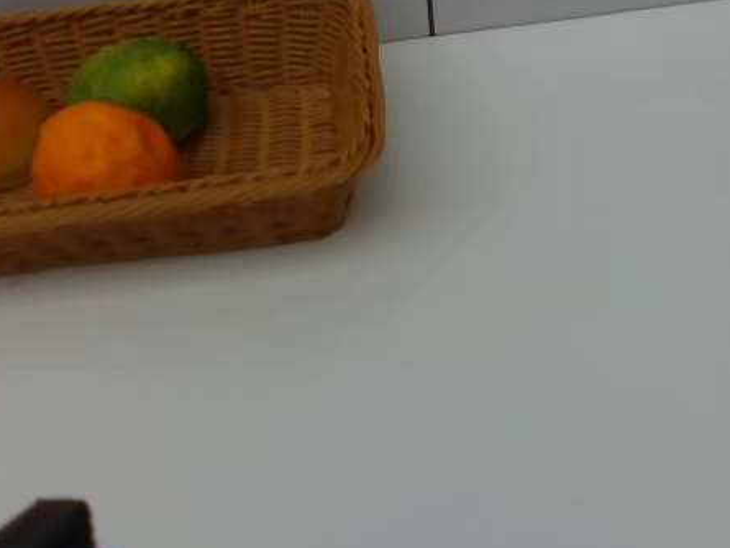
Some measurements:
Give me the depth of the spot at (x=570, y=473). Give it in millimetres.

429 millimetres

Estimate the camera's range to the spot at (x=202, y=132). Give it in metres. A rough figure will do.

0.61 metres

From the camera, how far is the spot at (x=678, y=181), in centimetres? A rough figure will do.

55 centimetres

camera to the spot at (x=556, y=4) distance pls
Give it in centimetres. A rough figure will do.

65 centimetres

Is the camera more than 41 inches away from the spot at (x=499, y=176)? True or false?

false

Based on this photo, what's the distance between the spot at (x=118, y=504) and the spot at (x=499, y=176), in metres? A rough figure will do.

0.28 metres

